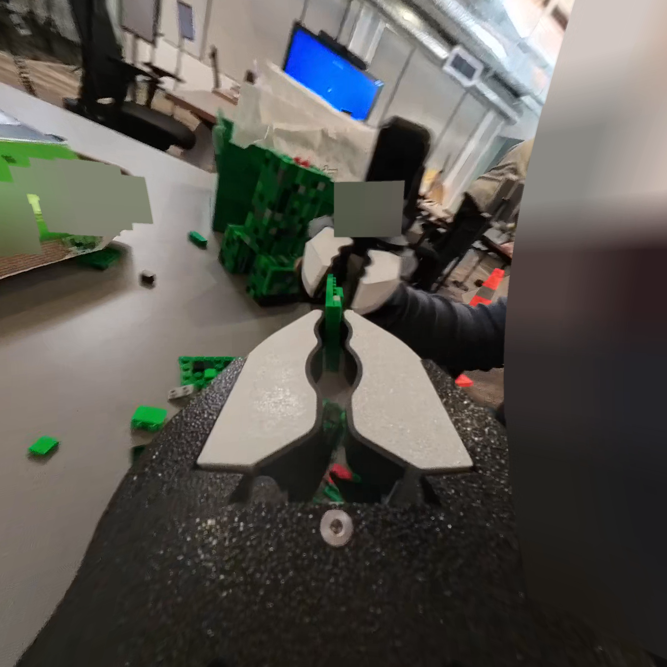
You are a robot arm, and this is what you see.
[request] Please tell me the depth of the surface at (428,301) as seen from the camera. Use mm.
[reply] 364mm
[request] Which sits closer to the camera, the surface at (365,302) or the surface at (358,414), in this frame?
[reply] The surface at (358,414)
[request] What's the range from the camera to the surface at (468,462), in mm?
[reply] 64mm
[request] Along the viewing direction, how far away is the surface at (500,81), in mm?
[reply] 4795mm
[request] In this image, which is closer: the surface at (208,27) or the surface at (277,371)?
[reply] The surface at (277,371)
